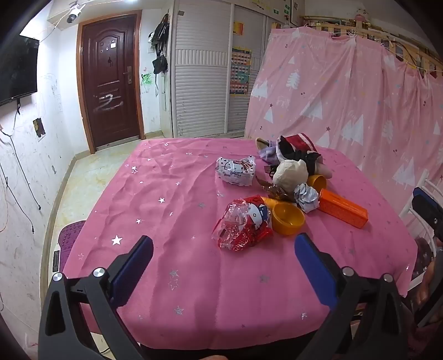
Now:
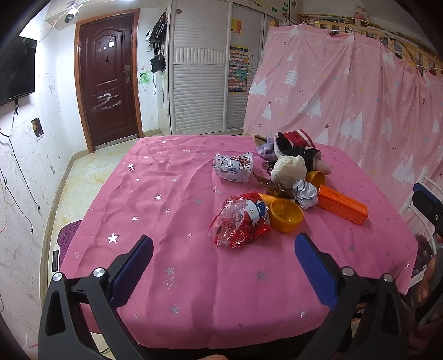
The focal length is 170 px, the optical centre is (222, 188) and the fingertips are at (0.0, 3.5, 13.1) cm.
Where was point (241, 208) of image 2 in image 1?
[244, 212]
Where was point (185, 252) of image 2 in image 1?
[189, 254]
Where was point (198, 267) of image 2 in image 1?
[202, 269]
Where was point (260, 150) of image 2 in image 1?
[262, 154]
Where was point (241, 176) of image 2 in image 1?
[243, 179]
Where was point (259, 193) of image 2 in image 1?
[262, 197]
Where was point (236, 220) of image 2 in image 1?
[239, 223]
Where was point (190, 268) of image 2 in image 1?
[194, 270]
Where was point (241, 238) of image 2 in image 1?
[244, 241]
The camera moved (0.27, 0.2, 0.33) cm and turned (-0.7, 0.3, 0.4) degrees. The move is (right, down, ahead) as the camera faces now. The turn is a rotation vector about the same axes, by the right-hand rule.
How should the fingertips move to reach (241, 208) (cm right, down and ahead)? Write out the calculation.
In image 1: (244, 212)
Lens distortion: small
With the camera's turn undone = (244, 212) rotated by (0.7, -0.3, -0.4) degrees = (243, 210)
Shift in x = 243 - 241 = 2 px, too small to triangulate
Estimated depth ≈ 17.6 cm
Right of the camera = (x - centre x) · depth / focal length = (241 - 222) · 17.6 / 170 = 2.0 cm
Down from the camera = (y - centre y) · depth / focal length = (208 - 188) · 17.6 / 170 = 2.1 cm
Offset = (right, down, depth) - fingertips = (2.0, 2.1, 17.6) - (0.0, 3.5, 13.1) = (2.0, -1.4, 4.5) cm
Would closing now pinch that exact spot? no
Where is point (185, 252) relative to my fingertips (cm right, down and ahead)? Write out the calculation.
In image 1: (189, 254)
Lens distortion: small
With the camera's turn undone = (189, 254) rotated by (0.7, -0.3, -0.4) degrees = (189, 252)
Shift in x = 189 - 185 = 4 px, too small to triangulate
Estimated depth ≈ 16.1 cm
Right of the camera ≈ -3.7 cm
Down from the camera ≈ 6.4 cm
Offset = (right, down, depth) - fingertips = (-3.7, 6.4, 16.1) - (0.0, 3.5, 13.1) = (-3.7, 2.9, 3.0) cm
Would closing now pinch that exact spot? no
